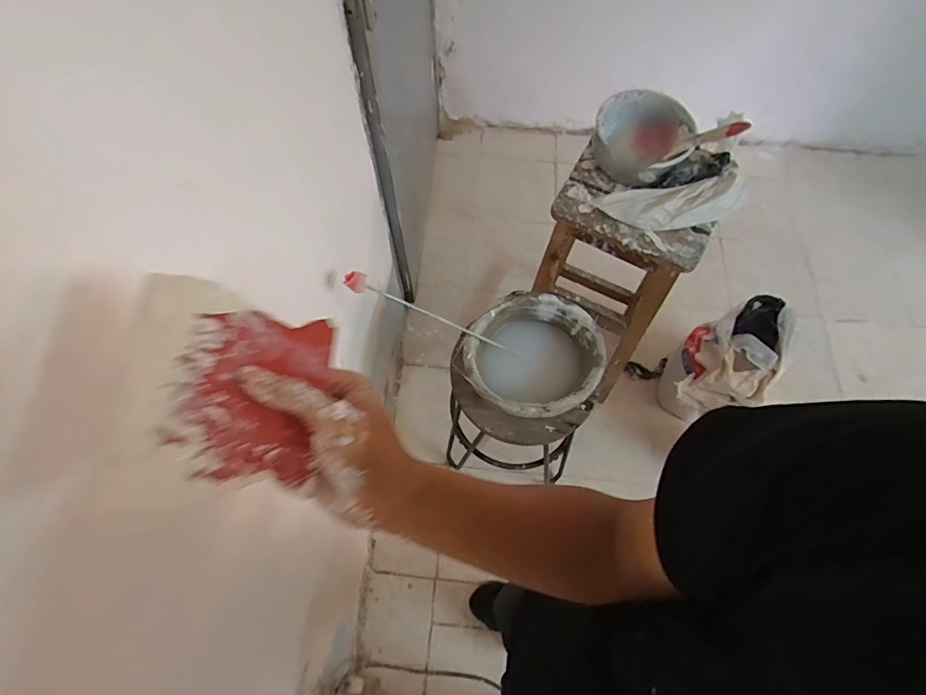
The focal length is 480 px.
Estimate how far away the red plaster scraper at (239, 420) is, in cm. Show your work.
Edges: (253, 309), (225, 481)
True size ≈ 9.9 cm
Size in pixels = sqrt((253 - 225)^2 + (481 - 309)^2) = 174 px
Distance from the camera = focal length * true size / size in pixels = 480 * 9.9 / 174 = 27.3 cm
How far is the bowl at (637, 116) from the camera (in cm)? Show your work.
Edges: (593, 131), (697, 131)
True size ≈ 19.8 cm
Size in pixels = 697 - 593 = 104 px
Distance from the camera = focal length * true size / size in pixels = 480 * 19.8 / 104 = 91.4 cm
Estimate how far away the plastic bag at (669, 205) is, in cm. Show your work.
Edges: (599, 210), (745, 183)
True size ≈ 28.0 cm
Size in pixels = sqrt((745 - 599)^2 + (210 - 183)^2) = 148 px
Distance from the camera = focal length * true size / size in pixels = 480 * 28.0 / 148 = 90.8 cm
